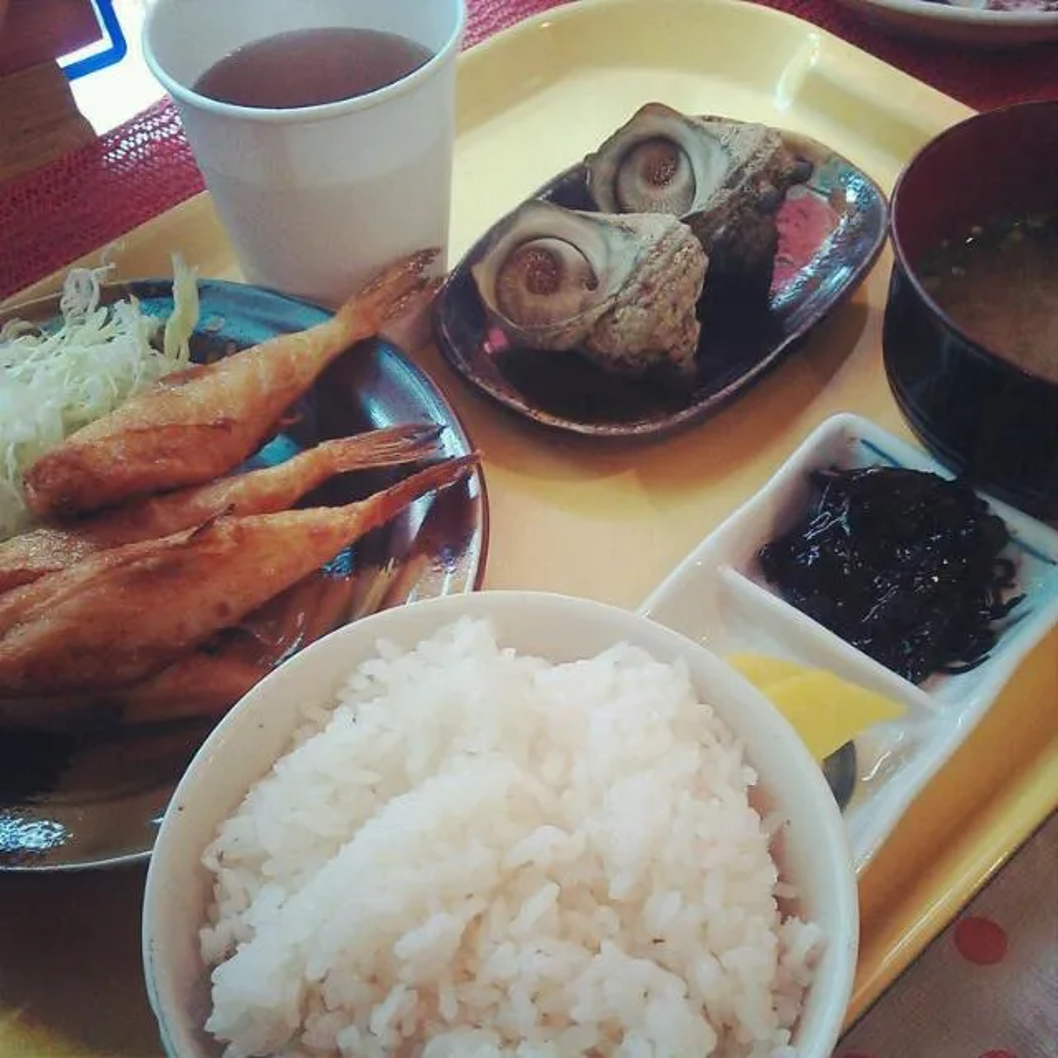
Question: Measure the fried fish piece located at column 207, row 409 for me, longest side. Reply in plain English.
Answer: Physically, the fried fish piece located at column 207, row 409 is about 12.4 cm in length.

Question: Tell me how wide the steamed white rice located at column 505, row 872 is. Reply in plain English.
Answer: The span of the steamed white rice located at column 505, row 872 from edge to edge is 11.3 cm.

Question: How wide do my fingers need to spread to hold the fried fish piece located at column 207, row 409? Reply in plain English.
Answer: The span of the fried fish piece located at column 207, row 409 from edge to edge is 2.9 cm.

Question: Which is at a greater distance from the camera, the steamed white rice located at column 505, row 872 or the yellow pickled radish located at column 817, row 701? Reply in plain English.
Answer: Given the steamed white rice located at column 505, row 872 and the yellow pickled radish located at column 817, row 701, the farther one from the lens is the yellow pickled radish.

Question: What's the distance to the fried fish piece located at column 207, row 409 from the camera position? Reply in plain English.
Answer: In camera coordinates, the fried fish piece located at column 207, row 409 has a depth of 47.0 cm.

